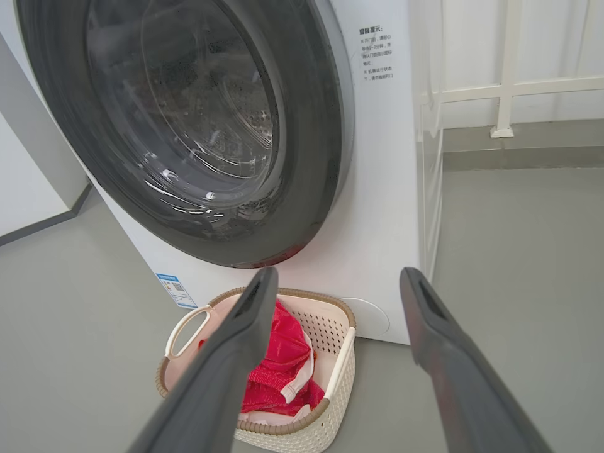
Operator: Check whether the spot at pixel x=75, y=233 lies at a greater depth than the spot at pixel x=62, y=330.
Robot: Yes.
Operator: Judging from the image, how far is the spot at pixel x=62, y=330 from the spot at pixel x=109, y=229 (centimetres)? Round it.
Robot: Approx. 53 centimetres.
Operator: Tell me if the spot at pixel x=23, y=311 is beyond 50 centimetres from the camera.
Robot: Yes.
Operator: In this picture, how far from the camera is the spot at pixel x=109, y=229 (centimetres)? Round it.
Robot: Approx. 129 centimetres.
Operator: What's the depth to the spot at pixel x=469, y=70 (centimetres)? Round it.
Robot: Approx. 99 centimetres.
